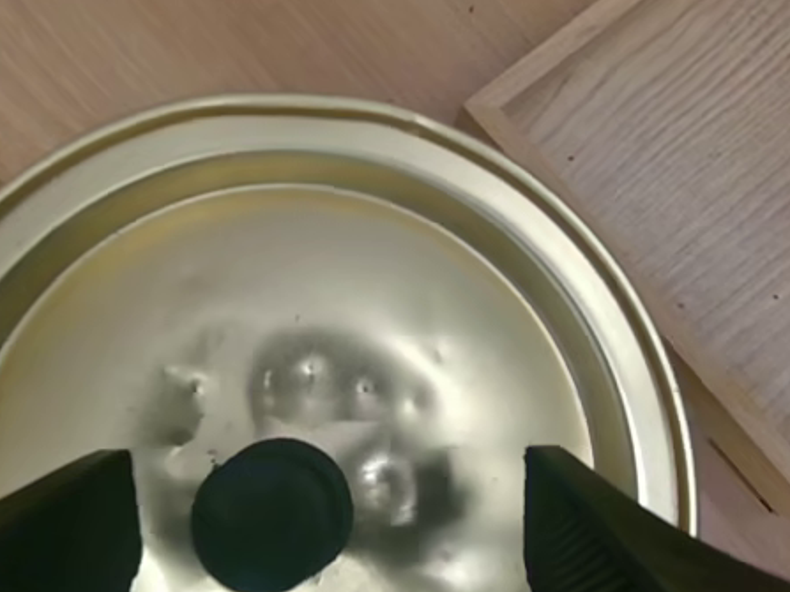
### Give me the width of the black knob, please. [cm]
3.0 centimeters

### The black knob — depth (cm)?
11.3 centimeters

